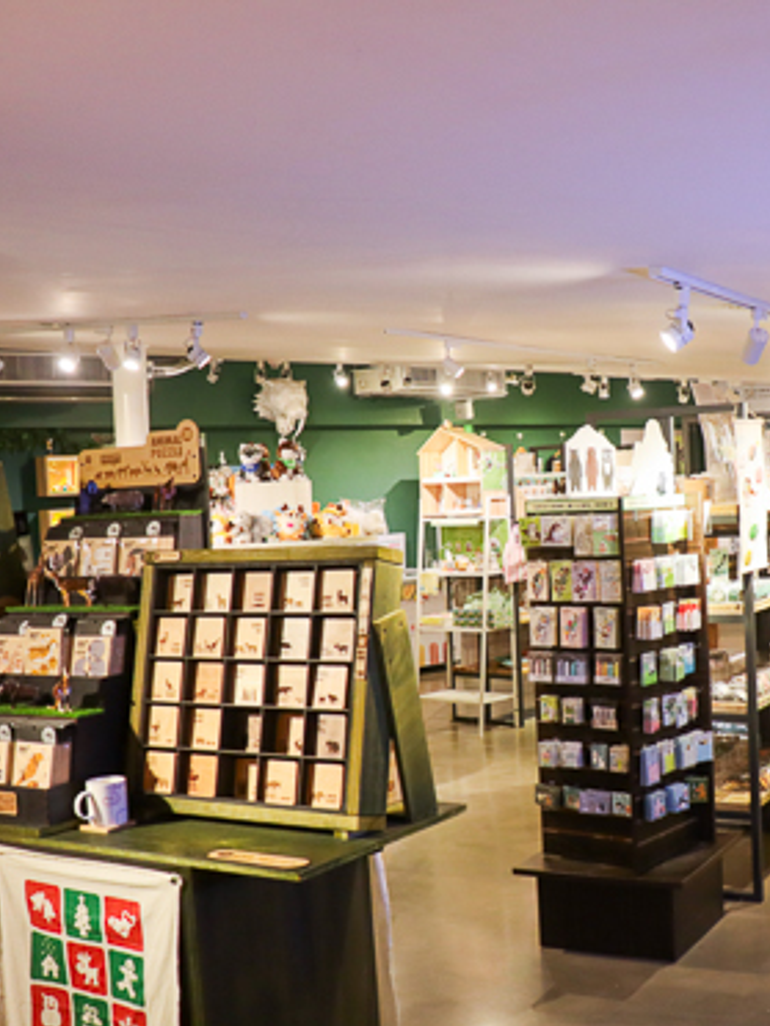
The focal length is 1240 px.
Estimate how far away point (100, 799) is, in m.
3.471
